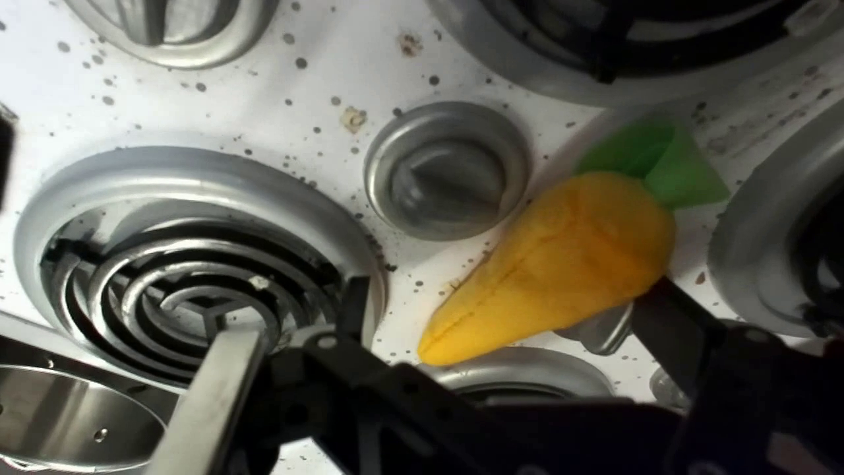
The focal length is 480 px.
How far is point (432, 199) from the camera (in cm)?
15.4
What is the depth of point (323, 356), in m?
0.11
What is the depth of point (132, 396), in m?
0.27
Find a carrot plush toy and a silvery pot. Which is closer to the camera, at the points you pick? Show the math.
Carrot plush toy: at (561, 263), depth ≈ 14.0 cm
Silvery pot: at (72, 422), depth ≈ 31.8 cm
Depths: 14.0 < 31.8
Closer to the camera: carrot plush toy
